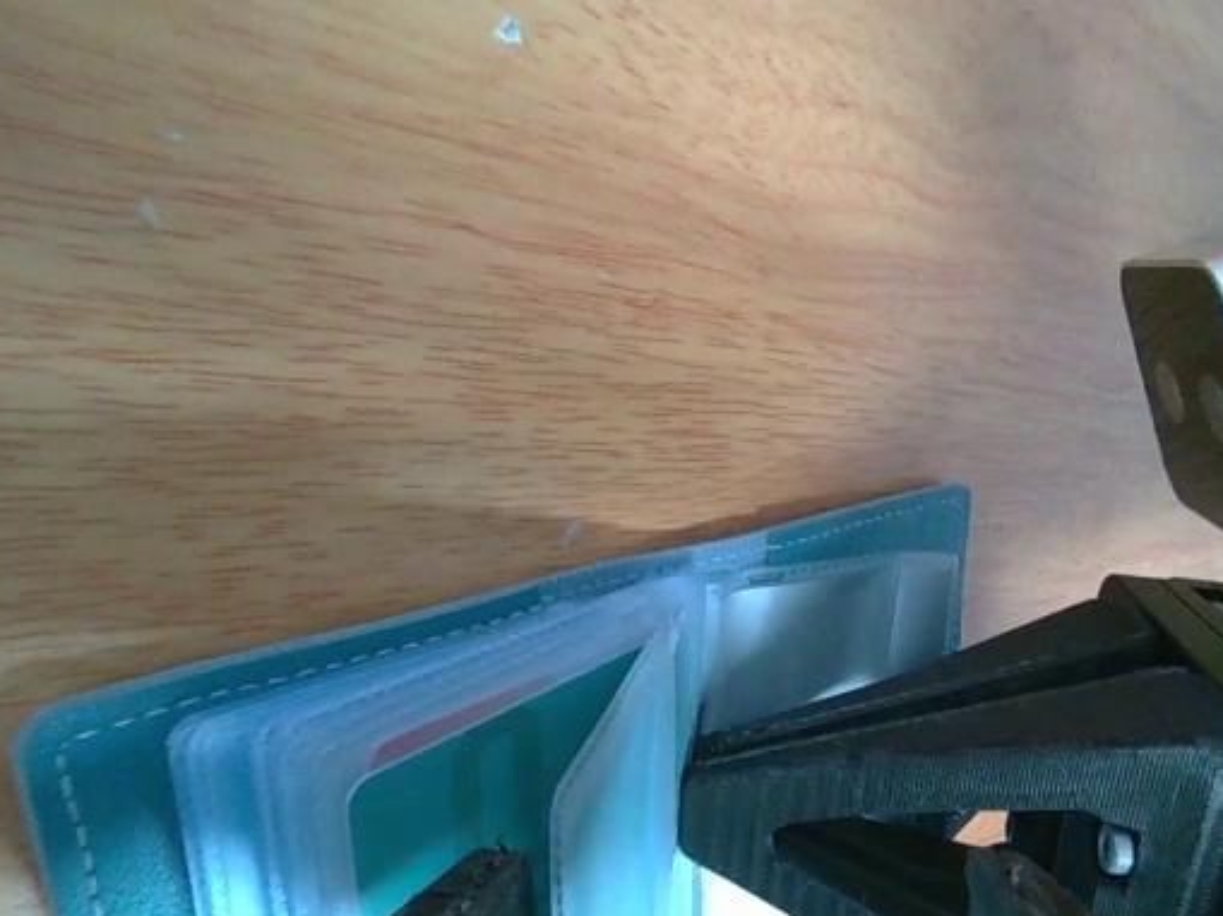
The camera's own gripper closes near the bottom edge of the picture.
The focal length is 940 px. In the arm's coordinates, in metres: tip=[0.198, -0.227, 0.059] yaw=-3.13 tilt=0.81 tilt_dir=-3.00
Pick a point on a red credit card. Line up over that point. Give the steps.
Red credit card: pixel (455, 722)
Going straight down, the gripper lands at: (583, 792)
Gap right in the picture ≈ -0.010 m
Gap up in the picture ≈ 0.010 m
Picture right, in the arm's axes = (cos(yaw), sin(yaw)) = (cos(-3.13), sin(-3.13)) = (-1.000, -0.012)
Picture up, in the arm's axes = (-sin(yaw), cos(yaw)) = (0.012, -1.000)
Move = gap right × picture right + gap up × picture up = -0.010 × (-1.000, -0.012) + 0.010 × (0.012, -1.000) = (0.010, -0.010) m
Target = tip + move = (0.198, -0.227) + (0.010, -0.010) = (0.208, -0.237) m
Distance to move = √(0.010² + (-0.010)²) = 0.014 m
Lined up before moving (within 0.02 m)? 0.014 < 0.02, so yes
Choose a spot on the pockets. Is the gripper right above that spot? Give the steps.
Pockets: pixel (618, 878)
Going straight down, the gripper lands at: (583, 792)
Gap right in the picture ≈ 0.006 m
Gap up in the picture ≈ -0.016 m
Picture right, in the arm's axes = (cos(yaw), sin(yaw)) = (cos(-3.13), sin(-3.13)) = (-1.000, -0.012)
Picture up, in the arm's axes = (-sin(yaw), cos(yaw)) = (0.012, -1.000)
Move = gap right × picture right + gap up × picture up = 0.006 × (-1.000, -0.012) + (-0.016) × (0.012, -1.000) = (-0.006, 0.016) m
Target = tip + move = (0.198, -0.227) + (-0.006, 0.016) = (0.192, -0.211) m
Distance to move = √((-0.006)² + 0.016²) = 0.017 m
Lined up (within 0.02 m)? 0.017 < 0.02, so yes
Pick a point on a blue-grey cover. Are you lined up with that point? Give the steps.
Blue-grey cover: pixel (126, 845)
Going straight down, the gripper lands at: (583, 792)
Gap right in the picture ≈ -0.043 m
Gap up in the picture ≈ 0.003 m
Picture right, in the arm's axes = (cos(yaw), sin(yaw)) = (cos(-3.13), sin(-3.13)) = (-1.000, -0.012)
Picture up, in the arm's axes = (-sin(yaw), cos(yaw)) = (0.012, -1.000)
Move = gap right × picture right + gap up × picture up = -0.043 × (-1.000, -0.012) + 0.003 × (0.012, -1.000) = (0.043, -0.002) m
Target = tip + move = (0.198, -0.227) + (0.043, -0.002) = (0.241, -0.229) m
Distance to move = √(0.043² + (-0.002)²) = 0.043 m
Lined up (within 0.02 m)? 0.043 ≥ 0.02, so no
